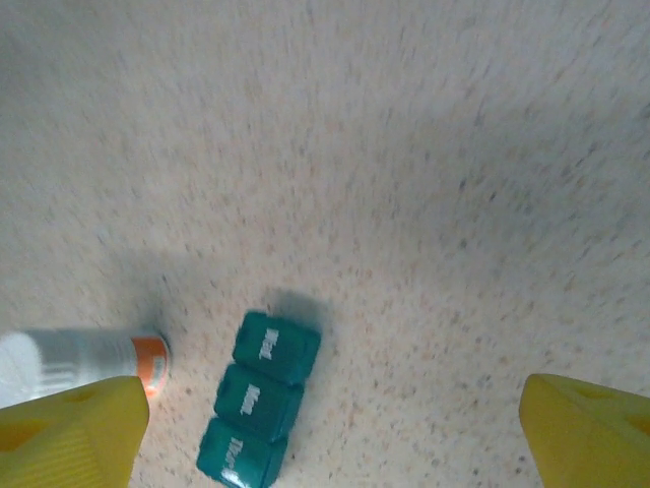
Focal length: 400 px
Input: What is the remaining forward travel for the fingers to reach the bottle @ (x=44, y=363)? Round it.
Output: 3 inches.
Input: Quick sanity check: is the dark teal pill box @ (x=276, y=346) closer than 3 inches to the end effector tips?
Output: No.
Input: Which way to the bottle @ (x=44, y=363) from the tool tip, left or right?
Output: Left.
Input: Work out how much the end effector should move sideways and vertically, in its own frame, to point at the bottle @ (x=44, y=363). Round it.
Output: 5 inches to the left / 2 inches down.
